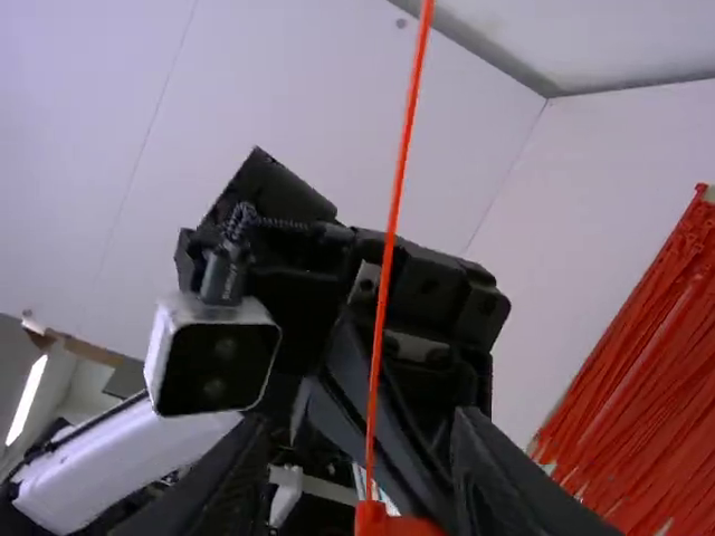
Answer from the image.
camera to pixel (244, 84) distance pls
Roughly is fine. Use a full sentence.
From the viewpoint of this photo, pixel (244, 84) is 71 cm away.
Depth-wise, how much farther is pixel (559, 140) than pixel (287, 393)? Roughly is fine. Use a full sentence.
The range offset of pixel (559, 140) beyond pixel (287, 393) is 46 cm.
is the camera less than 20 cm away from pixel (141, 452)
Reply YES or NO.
NO.
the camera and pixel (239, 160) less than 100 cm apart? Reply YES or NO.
YES.
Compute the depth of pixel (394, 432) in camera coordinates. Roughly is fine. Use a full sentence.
The depth of pixel (394, 432) is 14 cm.
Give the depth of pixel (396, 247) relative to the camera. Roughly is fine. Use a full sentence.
Pixel (396, 247) has a depth from the camera of 18 cm.
